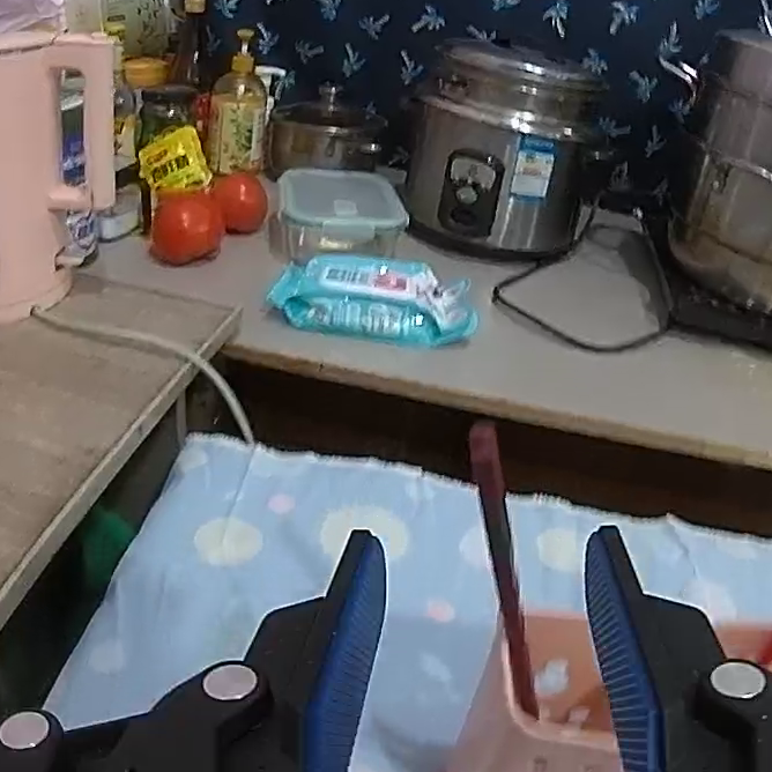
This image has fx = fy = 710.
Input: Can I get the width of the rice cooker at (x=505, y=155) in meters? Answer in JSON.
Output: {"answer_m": 0.255}
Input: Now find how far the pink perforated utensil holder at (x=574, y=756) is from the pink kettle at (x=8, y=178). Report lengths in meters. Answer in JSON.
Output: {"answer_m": 0.577}
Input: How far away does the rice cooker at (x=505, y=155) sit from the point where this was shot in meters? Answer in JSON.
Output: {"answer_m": 0.834}
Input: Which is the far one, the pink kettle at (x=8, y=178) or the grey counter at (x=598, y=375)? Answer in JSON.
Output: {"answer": "grey counter"}
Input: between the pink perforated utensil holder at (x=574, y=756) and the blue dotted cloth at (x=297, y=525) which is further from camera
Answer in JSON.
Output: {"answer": "blue dotted cloth"}
